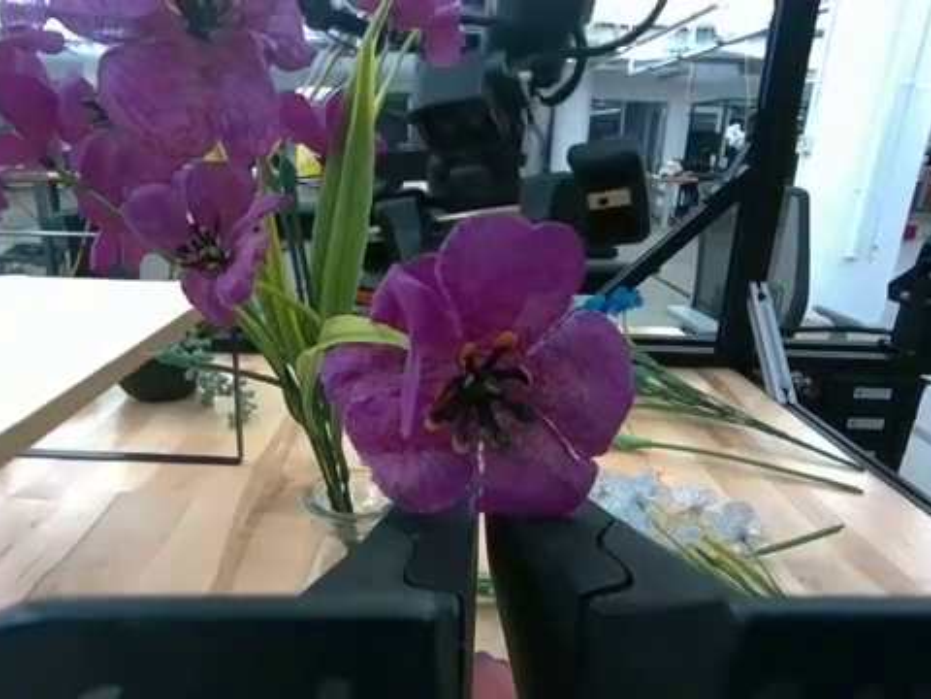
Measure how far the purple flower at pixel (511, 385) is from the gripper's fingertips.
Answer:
0.033 meters
